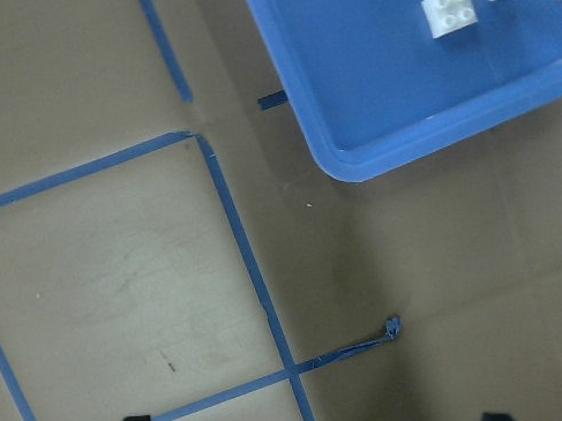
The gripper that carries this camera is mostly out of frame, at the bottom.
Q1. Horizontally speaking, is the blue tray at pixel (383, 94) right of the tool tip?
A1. Yes

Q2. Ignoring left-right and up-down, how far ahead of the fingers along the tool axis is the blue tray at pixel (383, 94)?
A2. 12.8 in in the pointing direction.

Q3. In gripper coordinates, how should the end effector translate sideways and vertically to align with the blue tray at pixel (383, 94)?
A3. It's 3.1 in to the right and 5.5 in up in the gripper's frame.

